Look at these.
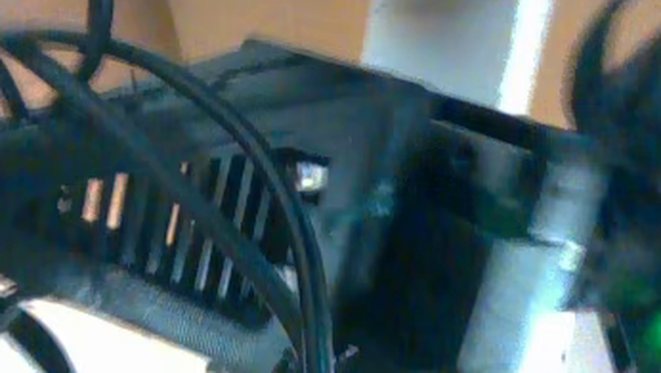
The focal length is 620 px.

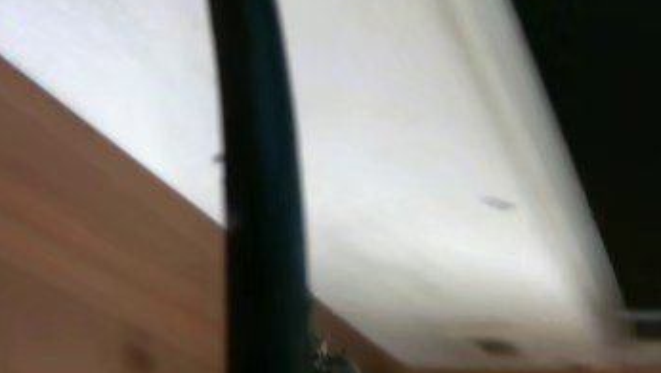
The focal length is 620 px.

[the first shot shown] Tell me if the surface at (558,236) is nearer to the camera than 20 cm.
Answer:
Yes.
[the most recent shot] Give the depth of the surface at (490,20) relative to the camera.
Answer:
Around 42.7 cm.
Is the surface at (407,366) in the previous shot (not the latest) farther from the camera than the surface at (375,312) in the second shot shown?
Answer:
No.
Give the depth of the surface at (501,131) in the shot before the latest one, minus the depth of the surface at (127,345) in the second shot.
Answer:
-49.0 cm.
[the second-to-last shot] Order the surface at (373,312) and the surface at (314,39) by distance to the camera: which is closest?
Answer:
The surface at (373,312).
